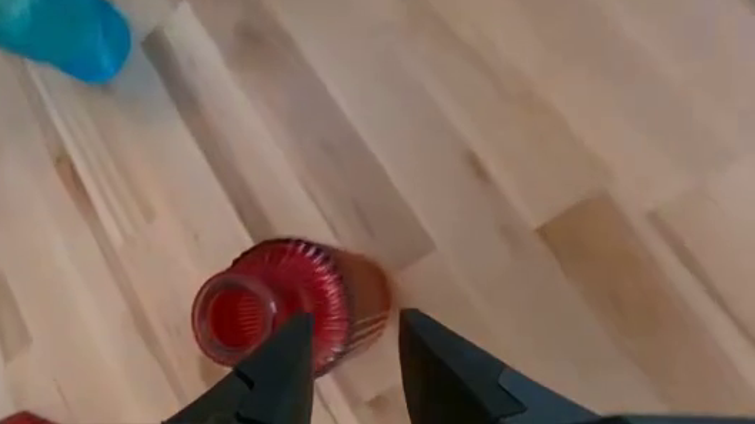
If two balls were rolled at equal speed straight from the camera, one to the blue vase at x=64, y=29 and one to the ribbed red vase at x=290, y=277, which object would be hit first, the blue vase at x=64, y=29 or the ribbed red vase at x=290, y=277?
the ribbed red vase

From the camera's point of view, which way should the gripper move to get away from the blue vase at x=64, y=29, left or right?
right

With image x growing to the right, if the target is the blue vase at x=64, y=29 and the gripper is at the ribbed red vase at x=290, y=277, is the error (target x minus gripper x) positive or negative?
negative

